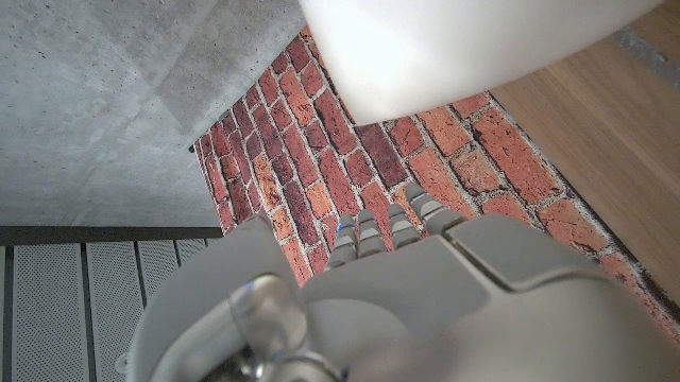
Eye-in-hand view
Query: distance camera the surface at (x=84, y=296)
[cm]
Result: Roughly 97.7 cm
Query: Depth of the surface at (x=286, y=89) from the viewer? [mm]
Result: Roughly 736 mm
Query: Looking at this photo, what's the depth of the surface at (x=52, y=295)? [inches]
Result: Roughly 35.8 in
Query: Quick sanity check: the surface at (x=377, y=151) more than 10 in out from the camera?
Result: Yes
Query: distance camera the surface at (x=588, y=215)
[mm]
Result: Roughly 395 mm
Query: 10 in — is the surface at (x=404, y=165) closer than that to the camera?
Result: No
